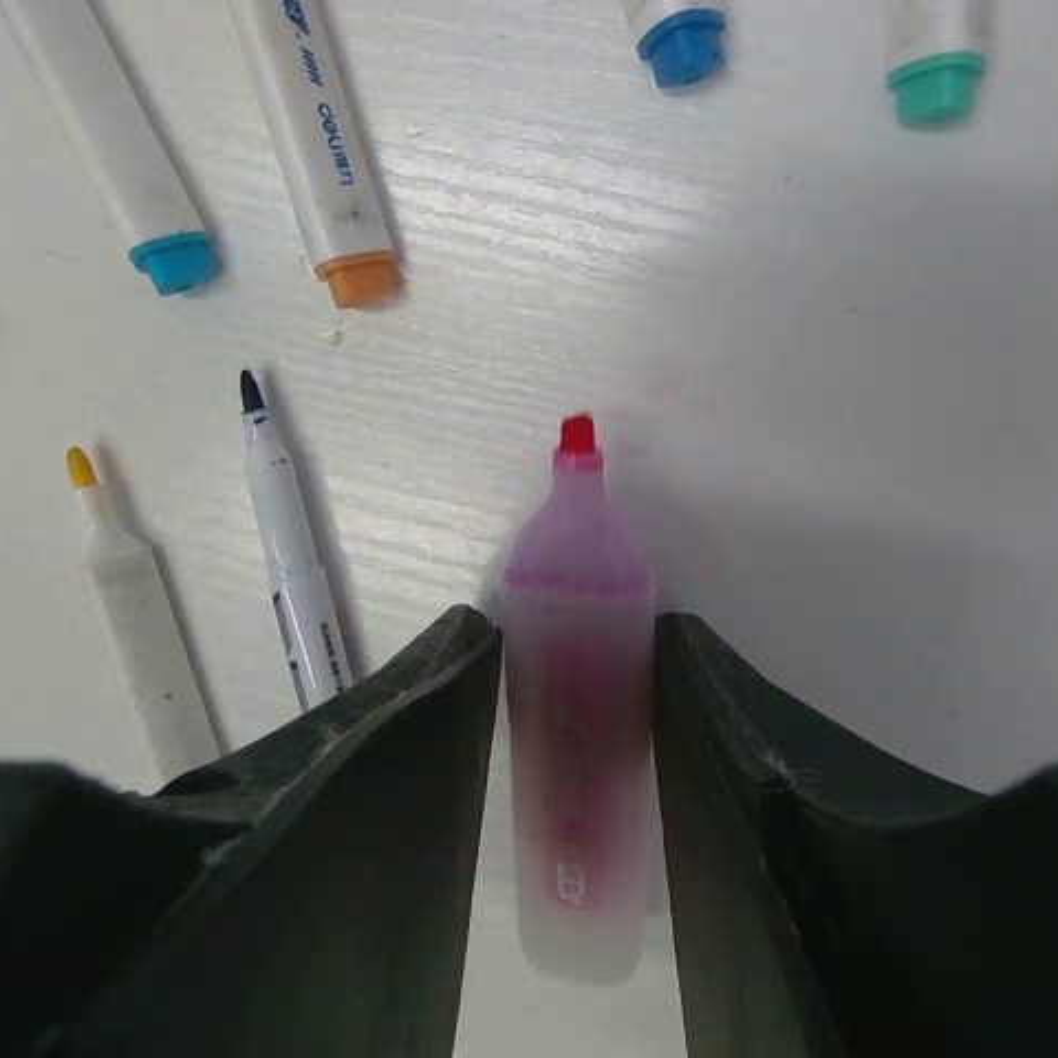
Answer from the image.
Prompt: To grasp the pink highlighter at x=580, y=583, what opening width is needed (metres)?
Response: 0.024 m.

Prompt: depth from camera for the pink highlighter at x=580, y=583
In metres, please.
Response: 0.131 m.

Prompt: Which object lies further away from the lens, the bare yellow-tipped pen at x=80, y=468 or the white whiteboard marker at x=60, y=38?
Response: The bare yellow-tipped pen.

